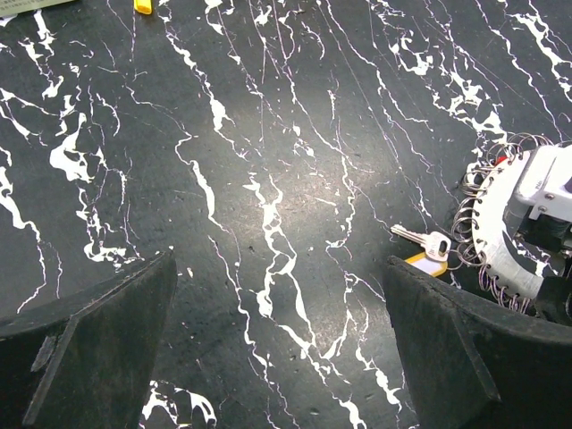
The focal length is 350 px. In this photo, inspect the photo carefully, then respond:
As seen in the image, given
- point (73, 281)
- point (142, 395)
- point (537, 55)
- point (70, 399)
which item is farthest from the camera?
point (537, 55)

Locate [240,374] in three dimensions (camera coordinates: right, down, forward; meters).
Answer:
(-0.030, 0.121, 0.268)

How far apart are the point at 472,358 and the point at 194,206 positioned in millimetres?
237

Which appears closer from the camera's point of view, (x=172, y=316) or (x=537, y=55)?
(x=172, y=316)

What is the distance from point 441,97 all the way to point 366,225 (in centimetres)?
14.1

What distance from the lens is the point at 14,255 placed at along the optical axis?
0.870ft

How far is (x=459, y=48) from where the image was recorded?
0.33 metres

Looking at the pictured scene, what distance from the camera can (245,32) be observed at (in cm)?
31.1

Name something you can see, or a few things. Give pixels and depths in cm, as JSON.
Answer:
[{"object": "key", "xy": [424, 242], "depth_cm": 29.4}]

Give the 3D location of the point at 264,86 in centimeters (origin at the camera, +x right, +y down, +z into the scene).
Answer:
(-1.3, -11.4, 30.4)

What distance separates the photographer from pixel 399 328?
0.418 ft

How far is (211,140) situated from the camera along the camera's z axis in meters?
0.29

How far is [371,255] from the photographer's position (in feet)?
0.95

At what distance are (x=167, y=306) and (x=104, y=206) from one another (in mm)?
173

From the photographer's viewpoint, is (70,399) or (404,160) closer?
(70,399)

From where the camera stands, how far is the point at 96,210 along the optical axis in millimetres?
276

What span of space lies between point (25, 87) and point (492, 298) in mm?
427

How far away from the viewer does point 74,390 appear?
0.254 ft
